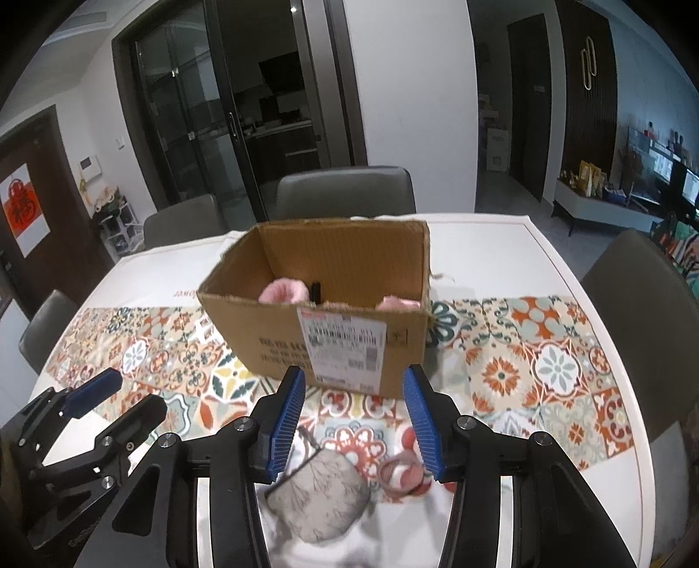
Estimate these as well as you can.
[request] I'd like the distance from the camera to the grey pouch @ 318,498.
(A) 35 cm
(B) 101 cm
(C) 60 cm
(D) 21 cm
[reply] D
[request] Tell me how much more distant the spot at 302,205 is than the spot at 467,306.
(A) 14 cm
(B) 59 cm
(C) 122 cm
(D) 29 cm
[reply] D
[request] Give me the depth of the spot at 434,197.
(A) 136 cm
(B) 920 cm
(C) 487 cm
(D) 258 cm
[reply] A
[request] Estimate the camera's range to the spot at 521,278.
(A) 13 cm
(B) 23 cm
(C) 7 cm
(D) 41 cm
[reply] D
[request] What's the camera depth reading for the spot at 171,165?
(A) 228 cm
(B) 87 cm
(C) 141 cm
[reply] C
